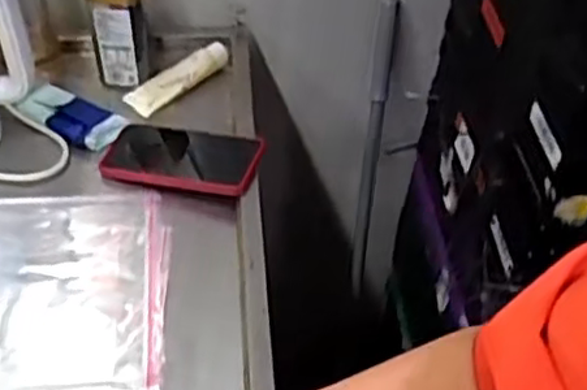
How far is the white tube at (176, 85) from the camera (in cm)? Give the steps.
Opposite edges: (132, 110), (227, 47)
Actual span ≈ 13.1 cm
Span in pixels = sqrt((227 - 132)^2 + (110 - 47)^2) = 114 px
Focal length ≈ 800 px
Depth = focal length * actual span / span in pixels = 800 * 13.1 / 114 = 91.9 cm
